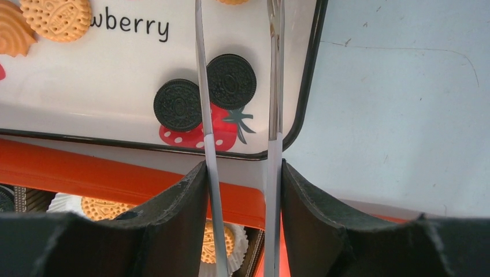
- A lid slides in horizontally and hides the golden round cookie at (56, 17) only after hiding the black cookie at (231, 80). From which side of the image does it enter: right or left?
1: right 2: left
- 1
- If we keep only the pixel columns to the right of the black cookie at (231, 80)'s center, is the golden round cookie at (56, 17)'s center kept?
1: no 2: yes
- 1
